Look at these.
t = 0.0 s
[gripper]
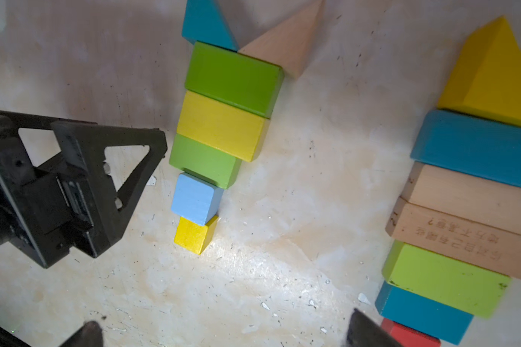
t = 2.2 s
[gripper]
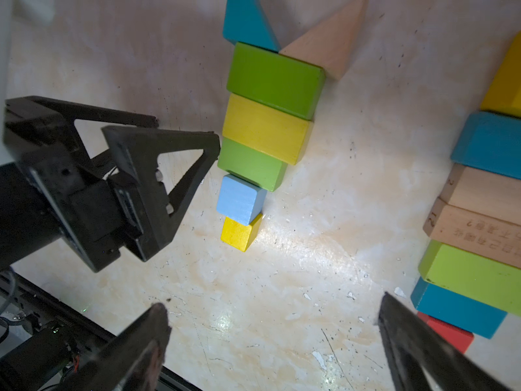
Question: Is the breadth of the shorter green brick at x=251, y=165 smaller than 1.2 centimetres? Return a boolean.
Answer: False

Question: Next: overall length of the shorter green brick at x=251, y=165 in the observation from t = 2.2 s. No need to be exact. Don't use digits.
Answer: Five centimetres.

